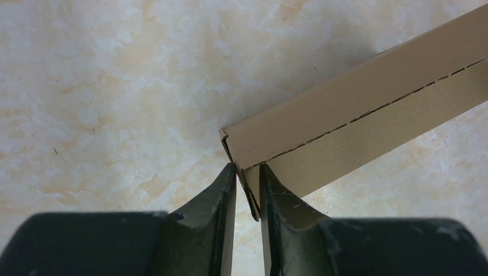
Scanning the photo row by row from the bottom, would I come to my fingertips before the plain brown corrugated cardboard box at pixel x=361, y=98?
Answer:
Yes.
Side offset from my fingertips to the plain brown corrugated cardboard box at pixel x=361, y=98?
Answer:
Right by 7.2 centimeters.
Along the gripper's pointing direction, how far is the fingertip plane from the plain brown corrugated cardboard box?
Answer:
Around 4.0 centimeters.
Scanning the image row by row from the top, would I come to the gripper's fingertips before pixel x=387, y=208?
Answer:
Yes.
